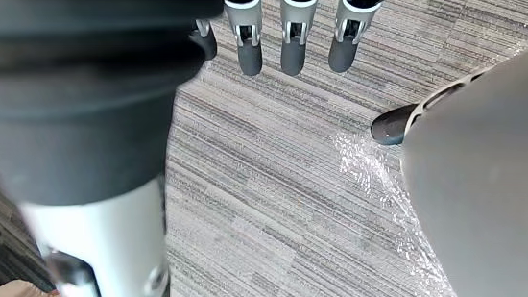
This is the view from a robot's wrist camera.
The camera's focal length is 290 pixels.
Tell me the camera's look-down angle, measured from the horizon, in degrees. Around 69°
